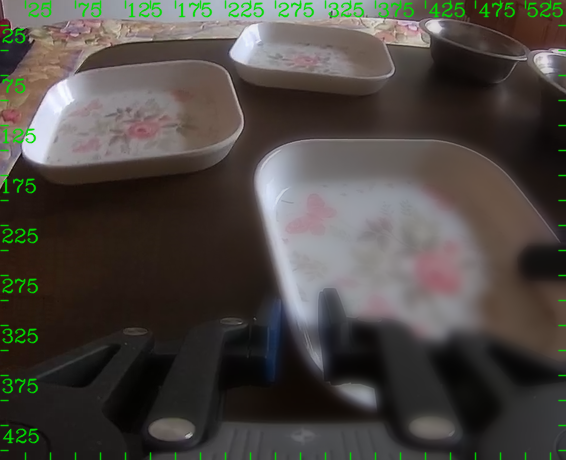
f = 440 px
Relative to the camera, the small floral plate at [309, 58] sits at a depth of 414 millimeters.
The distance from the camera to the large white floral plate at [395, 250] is 198 millimeters.
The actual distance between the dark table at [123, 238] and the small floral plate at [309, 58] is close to 283 millimeters.
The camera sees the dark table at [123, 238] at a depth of 219 millimeters.
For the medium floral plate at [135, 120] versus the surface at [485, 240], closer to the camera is the surface at [485, 240].
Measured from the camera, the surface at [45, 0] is 1695 millimeters away.
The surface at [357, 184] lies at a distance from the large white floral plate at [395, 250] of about 46 millimeters.
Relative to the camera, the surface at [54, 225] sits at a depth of 221 millimeters.
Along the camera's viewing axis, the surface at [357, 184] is 227 millimeters out.
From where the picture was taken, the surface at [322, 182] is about 225 millimeters away.
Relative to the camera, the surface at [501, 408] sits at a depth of 63 millimeters.
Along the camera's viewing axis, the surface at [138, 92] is 336 millimeters out.
